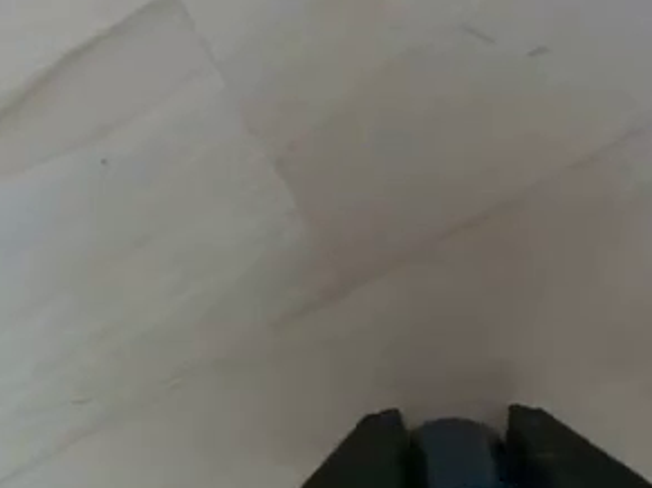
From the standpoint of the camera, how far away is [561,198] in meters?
0.09

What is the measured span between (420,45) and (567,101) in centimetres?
2.0

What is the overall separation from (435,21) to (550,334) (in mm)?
44

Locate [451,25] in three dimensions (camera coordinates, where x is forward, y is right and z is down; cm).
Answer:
(9.3, 1.6, -2.7)

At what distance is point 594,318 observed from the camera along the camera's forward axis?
9.6cm

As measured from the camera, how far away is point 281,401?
0.335 ft

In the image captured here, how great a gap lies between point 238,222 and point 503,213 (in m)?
0.04

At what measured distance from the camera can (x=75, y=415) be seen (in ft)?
0.34

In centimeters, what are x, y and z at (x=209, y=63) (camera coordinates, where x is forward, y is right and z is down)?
(9.6, -1.5, -2.3)

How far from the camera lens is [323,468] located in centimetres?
8.2

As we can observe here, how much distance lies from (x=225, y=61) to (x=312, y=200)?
0.02m

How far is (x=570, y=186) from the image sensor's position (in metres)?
0.09

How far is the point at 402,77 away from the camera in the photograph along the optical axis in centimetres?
9.4

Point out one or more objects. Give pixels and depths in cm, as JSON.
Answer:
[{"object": "table", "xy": [61, 229], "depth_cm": 10.1}]

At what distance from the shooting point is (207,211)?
0.325 feet
